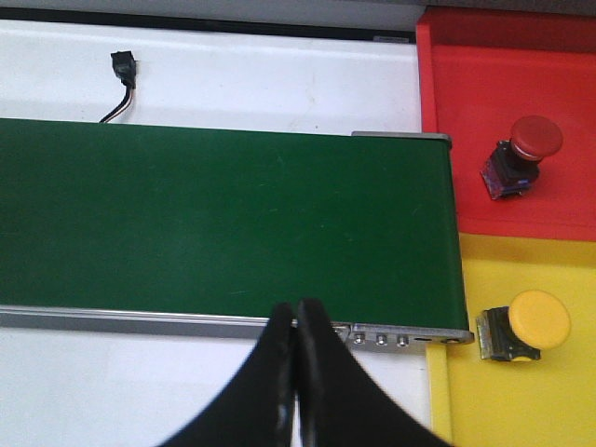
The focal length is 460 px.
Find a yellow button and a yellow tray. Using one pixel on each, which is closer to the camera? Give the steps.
Yellow button: at (526, 326), depth ≈ 29.2 cm
Yellow tray: at (521, 401), depth ≈ 34.2 cm
Comparison: 29.2 < 34.2
Closer: yellow button
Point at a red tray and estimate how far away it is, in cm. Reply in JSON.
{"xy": [465, 93], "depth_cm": 47.1}
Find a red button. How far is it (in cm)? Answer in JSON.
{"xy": [521, 154], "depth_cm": 36.0}
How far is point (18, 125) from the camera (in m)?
0.362
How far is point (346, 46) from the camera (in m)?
0.499
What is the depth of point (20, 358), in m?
0.355
